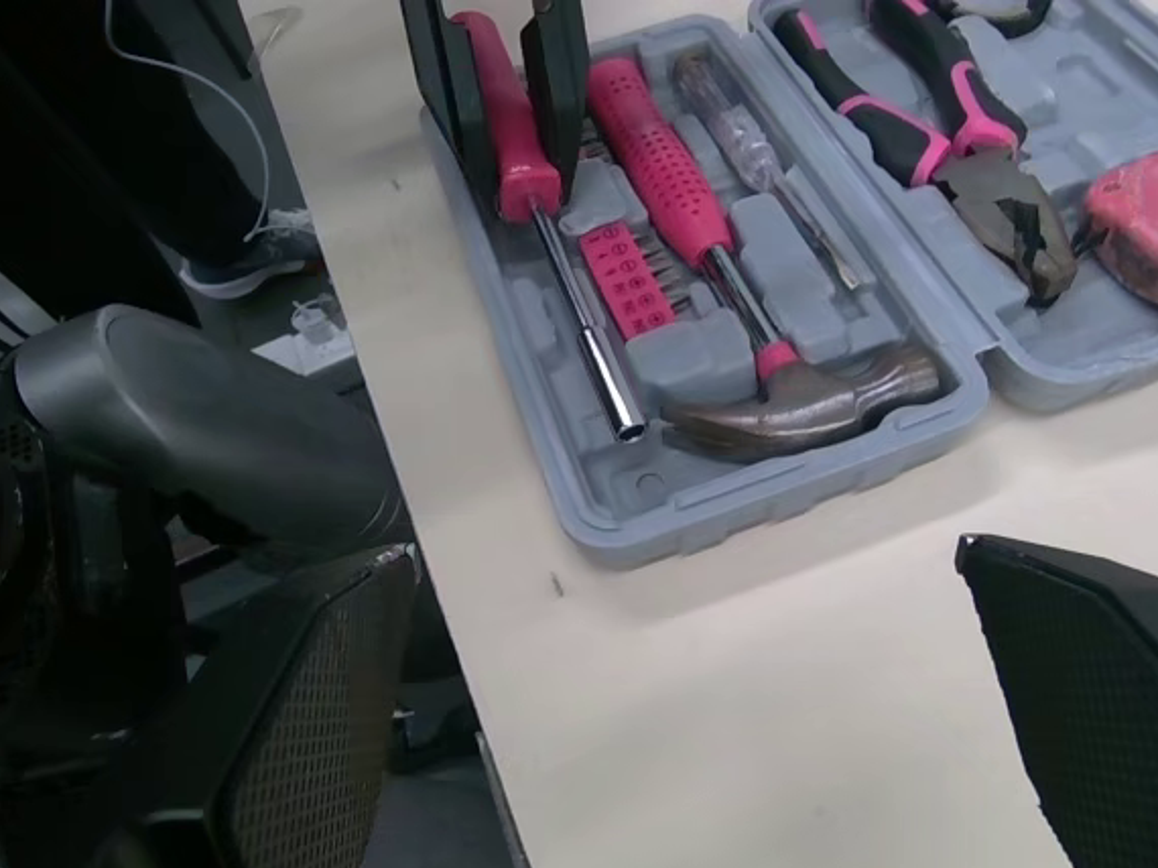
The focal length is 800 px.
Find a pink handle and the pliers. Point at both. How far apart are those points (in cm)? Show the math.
Pink handle: at (671, 183), depth ≈ 25.9 cm
Pliers: at (1004, 204), depth ≈ 24.1 cm
Offset in the image plane ≈ 10.2 cm
Depth offset = 25.9 − 24.1 = 1.8 cm
Distance = √(offset in the image plane² + depth offset²) = √(10.2² + 1.8²) = 10.4 cm
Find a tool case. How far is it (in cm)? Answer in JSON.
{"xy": [1122, 80], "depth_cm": 26.8}
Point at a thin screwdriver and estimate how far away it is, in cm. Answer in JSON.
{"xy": [701, 80], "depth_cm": 29.0}
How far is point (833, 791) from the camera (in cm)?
18.7
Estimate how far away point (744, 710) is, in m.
0.196
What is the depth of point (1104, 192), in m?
0.237
